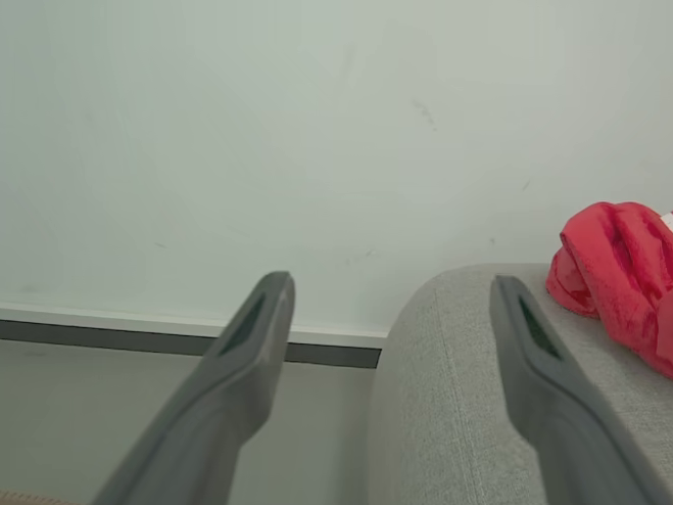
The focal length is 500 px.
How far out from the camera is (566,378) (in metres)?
0.075

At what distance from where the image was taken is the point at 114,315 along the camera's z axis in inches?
32.25

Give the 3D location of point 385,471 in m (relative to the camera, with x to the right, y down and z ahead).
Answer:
(0.037, 0.170, 0.380)

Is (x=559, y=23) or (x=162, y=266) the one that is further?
(x=162, y=266)

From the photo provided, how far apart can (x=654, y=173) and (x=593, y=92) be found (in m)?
0.156

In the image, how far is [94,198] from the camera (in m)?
0.735

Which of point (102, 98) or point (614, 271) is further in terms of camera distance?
point (102, 98)

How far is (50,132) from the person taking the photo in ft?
2.283

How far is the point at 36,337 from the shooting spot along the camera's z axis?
846 mm

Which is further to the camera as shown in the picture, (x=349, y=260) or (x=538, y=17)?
(x=349, y=260)

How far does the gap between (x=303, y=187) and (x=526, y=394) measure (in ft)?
2.103

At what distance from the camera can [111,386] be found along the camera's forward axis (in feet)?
2.552

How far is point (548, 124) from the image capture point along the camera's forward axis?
640 millimetres

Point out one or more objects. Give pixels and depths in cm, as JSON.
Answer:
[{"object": "seat", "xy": [460, 461], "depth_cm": 29.5}]

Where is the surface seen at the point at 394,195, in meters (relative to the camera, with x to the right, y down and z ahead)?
(0.081, -0.081, 0.702)

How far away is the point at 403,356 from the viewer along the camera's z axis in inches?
17.11

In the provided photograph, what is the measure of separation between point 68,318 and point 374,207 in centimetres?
51.1

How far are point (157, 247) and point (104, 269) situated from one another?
0.305 feet
